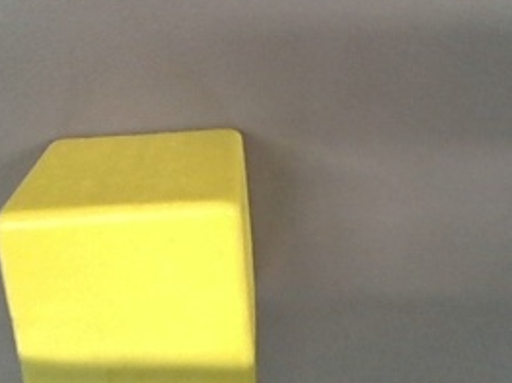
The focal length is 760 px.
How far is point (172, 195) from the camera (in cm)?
15.1
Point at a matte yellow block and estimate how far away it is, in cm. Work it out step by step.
Location: (121, 236)
Edges: (4, 284), (252, 268)
Apparent span = sqrt((252 - 4)^2 + (284 - 268)^2) = 249 px
True span: about 5.0 cm
Distance = focal length * true span / apparent span = 760 * 5.0 / 249 = 15.3 cm
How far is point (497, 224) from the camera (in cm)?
19.9
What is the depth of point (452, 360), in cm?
21.2
